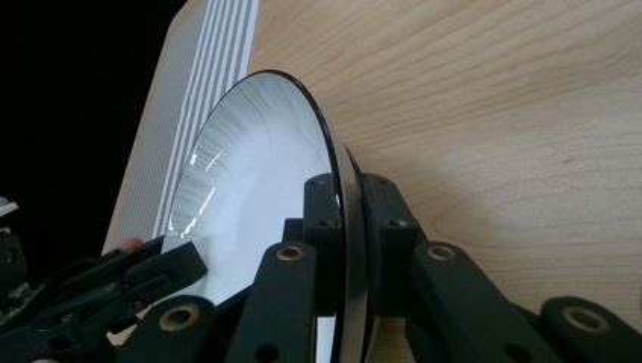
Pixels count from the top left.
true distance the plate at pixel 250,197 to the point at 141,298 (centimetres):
8.2
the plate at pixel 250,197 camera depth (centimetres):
19.1
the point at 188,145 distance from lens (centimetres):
37.3
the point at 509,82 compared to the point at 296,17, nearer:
point at 509,82
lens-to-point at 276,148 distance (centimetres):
17.9
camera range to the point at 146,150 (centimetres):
49.4
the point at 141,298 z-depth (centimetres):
18.1
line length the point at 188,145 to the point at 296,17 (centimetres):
18.6
